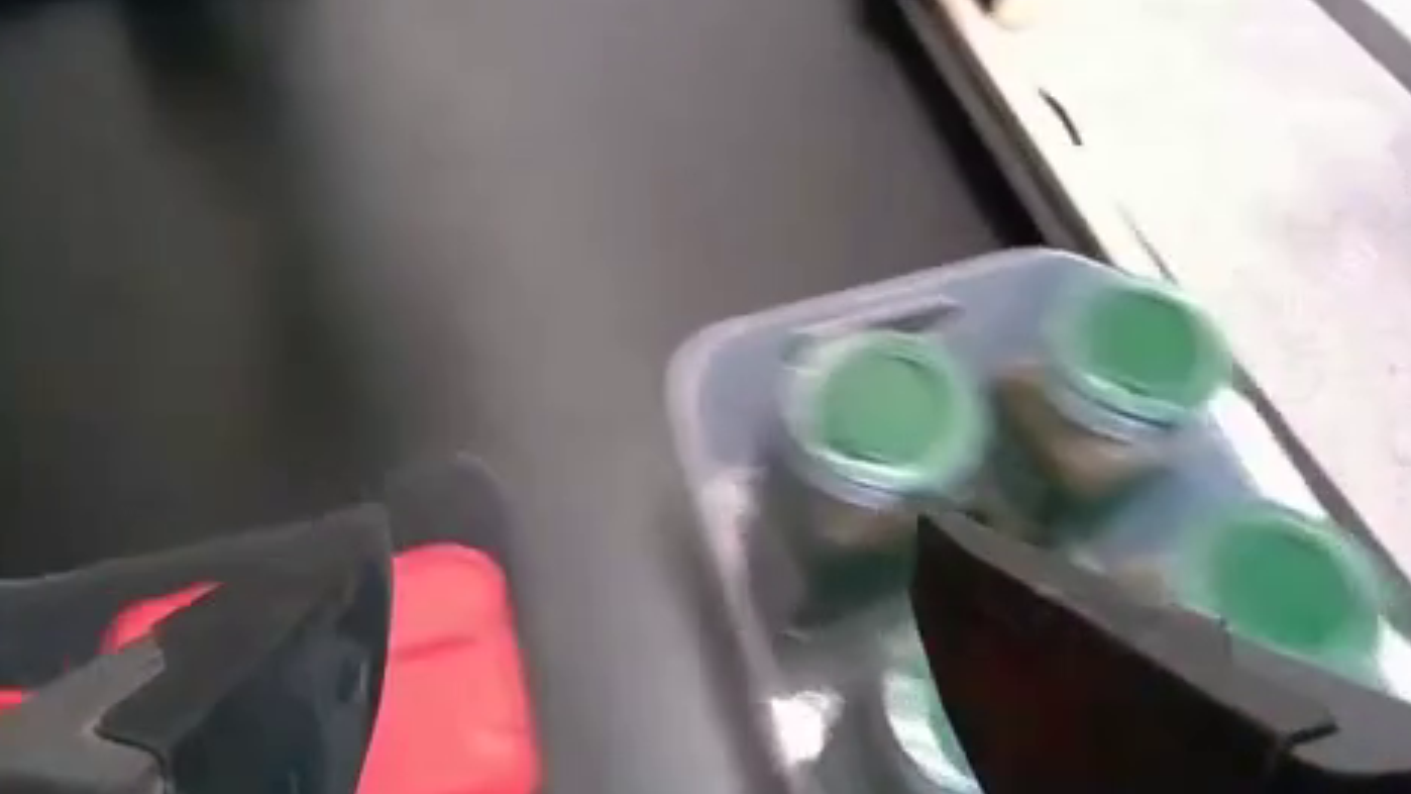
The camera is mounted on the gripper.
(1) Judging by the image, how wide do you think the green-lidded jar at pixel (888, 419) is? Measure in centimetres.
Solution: Looks like 4.6 centimetres.
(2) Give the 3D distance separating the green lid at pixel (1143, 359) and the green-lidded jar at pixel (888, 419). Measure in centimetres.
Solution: Somewhere around 6.6 centimetres.
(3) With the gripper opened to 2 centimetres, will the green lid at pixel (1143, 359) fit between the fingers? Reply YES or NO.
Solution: NO
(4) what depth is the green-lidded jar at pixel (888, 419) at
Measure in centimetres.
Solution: Approximately 23.8 centimetres.
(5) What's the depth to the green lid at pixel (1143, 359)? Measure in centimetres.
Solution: It's 24.1 centimetres away.
